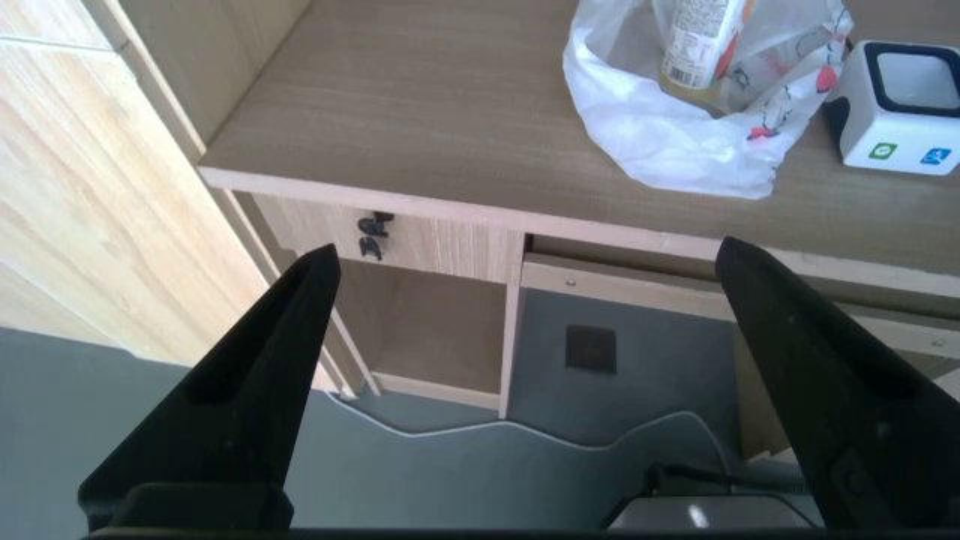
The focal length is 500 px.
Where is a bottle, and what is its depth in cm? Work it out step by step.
Pixel: (722, 27)
Opposite edges: (669, 33), (732, 54)
Span in pixels = √((732 − 669)² + (54 − 33)²) = 66 px
Physical span ≈ 6.5 cm
Distance from the camera = focal length × physical span / span in pixels = 500 × 6.5 / 66 = 49.2 cm
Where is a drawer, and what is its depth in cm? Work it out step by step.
Pixel: (452, 248)
Opposite edges: (265, 220), (517, 258)
Span in pixels = √((517 − 265)² + (258 − 220)²) = 255 px
Physical span ≈ 28.6 cm
Distance from the camera = focal length × physical span / span in pixels = 500 × 28.6 / 255 = 56.1 cm
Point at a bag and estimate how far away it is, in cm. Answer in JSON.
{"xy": [681, 150], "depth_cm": 41.5}
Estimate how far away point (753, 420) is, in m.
1.00
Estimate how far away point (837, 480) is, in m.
0.09
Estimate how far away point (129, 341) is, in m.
0.97
